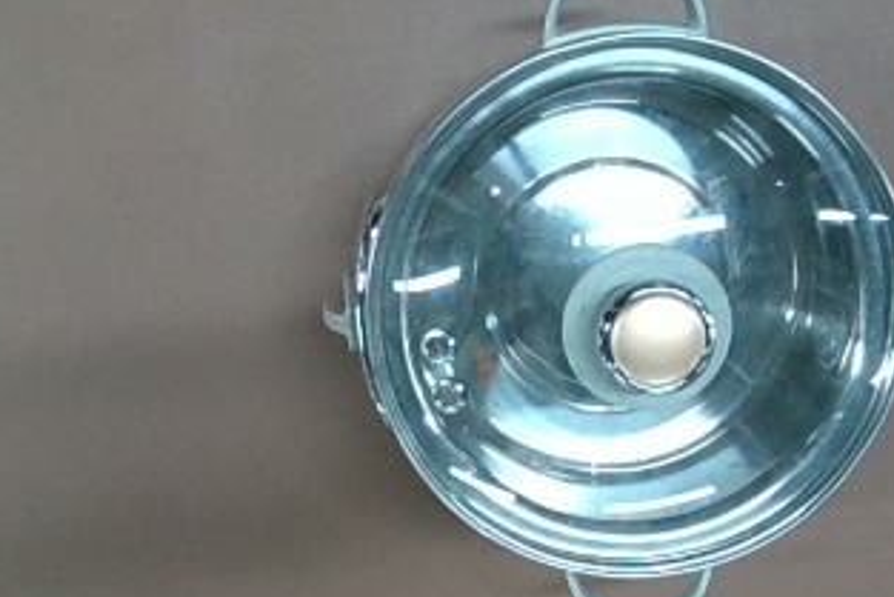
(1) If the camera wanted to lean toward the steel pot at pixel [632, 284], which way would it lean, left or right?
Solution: right
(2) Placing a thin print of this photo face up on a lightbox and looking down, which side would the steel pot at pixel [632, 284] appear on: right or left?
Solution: right
